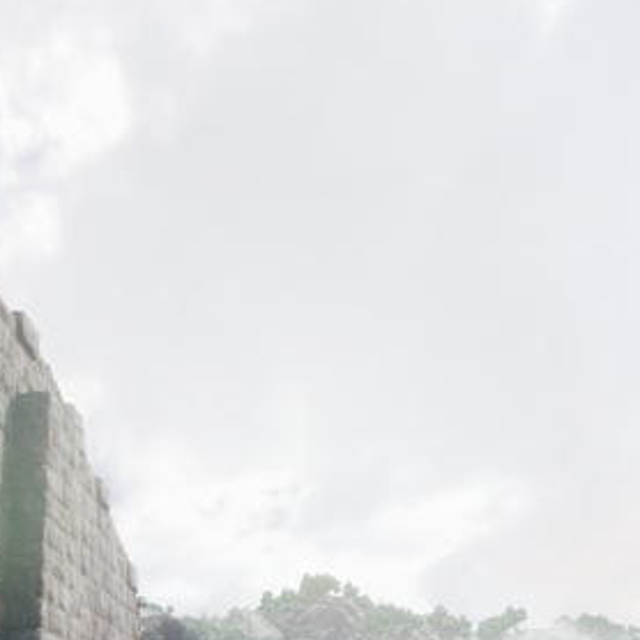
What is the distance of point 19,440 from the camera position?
897cm

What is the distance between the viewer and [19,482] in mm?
8653

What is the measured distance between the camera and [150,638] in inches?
2621

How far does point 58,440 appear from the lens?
9.37 m
